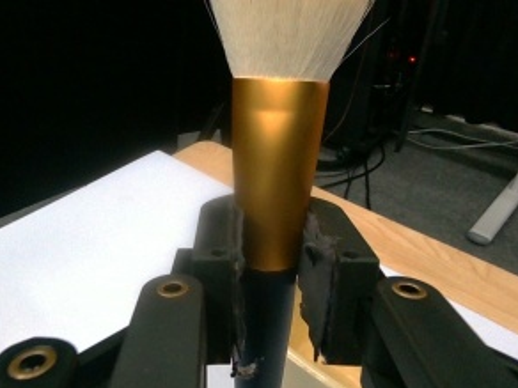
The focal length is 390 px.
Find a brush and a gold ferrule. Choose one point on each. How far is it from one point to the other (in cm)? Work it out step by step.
Brush: at (286, 38), depth: about 6.7 cm
Gold ferrule: at (279, 105), depth: about 7.0 cm
Gap in the image plane: about 1.1 cm
Depth gap = 7.0 - 6.7 = 0.3 cm
Distance = sqrt(gap in the image plane^2 + depth gap^2) = sqrt(1.1^2 + 0.3^2) = 1.1 cm
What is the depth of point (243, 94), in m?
0.073
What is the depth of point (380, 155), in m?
1.753
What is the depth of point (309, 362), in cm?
19.2
